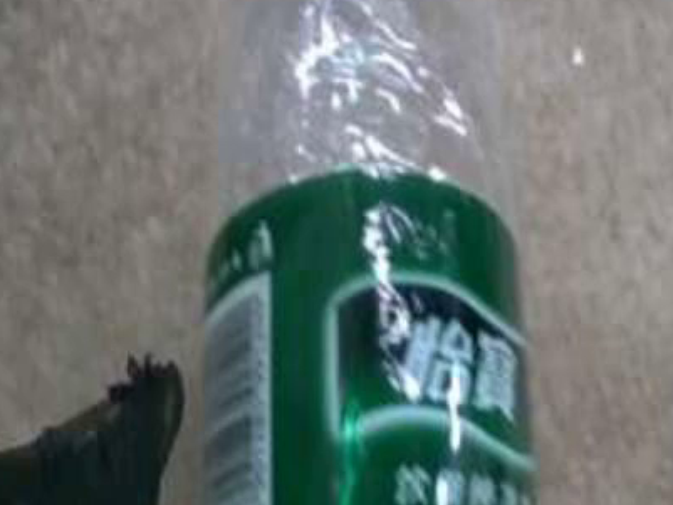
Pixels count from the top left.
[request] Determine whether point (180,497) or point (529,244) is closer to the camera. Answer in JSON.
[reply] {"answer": "point (180,497)"}
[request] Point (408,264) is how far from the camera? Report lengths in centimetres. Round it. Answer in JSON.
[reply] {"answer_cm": 12}
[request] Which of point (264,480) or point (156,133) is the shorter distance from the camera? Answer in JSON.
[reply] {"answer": "point (264,480)"}
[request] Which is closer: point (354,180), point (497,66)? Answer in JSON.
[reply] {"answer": "point (354,180)"}
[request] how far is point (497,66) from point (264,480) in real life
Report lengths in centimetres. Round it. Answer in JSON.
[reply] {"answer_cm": 12}
